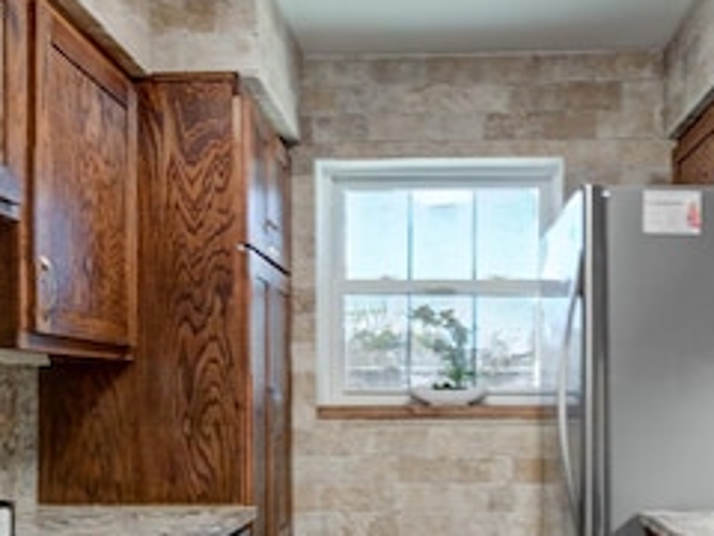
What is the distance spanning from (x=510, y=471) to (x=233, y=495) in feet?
3.71

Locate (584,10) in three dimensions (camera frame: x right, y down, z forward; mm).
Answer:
(794, -872, 3091)

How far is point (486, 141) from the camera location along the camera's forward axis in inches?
135

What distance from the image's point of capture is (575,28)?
127 inches

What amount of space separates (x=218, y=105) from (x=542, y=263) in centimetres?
119

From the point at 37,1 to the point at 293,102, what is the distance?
4.24ft

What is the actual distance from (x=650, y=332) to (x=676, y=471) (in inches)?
14.5

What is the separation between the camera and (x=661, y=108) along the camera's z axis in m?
3.38

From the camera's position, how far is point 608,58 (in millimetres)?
3434

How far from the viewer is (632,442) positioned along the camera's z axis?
2.19 meters

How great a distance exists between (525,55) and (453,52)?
277 millimetres

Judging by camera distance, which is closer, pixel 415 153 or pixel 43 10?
pixel 43 10

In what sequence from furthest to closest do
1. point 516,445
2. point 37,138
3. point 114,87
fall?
point 516,445 > point 114,87 > point 37,138

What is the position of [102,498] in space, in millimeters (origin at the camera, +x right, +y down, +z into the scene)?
(-751, 697, 2633)

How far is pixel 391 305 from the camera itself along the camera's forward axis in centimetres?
353

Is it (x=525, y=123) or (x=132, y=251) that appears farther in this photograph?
(x=525, y=123)

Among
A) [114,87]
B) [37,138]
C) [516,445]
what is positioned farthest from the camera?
[516,445]

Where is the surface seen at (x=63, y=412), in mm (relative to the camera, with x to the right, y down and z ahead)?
(-870, 444, 2686)

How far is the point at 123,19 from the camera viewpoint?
2538mm

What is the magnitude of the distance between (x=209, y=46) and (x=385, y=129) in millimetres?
908

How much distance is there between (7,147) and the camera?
1970 mm

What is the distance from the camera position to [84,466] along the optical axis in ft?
8.70

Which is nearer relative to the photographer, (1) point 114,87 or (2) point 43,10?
(2) point 43,10
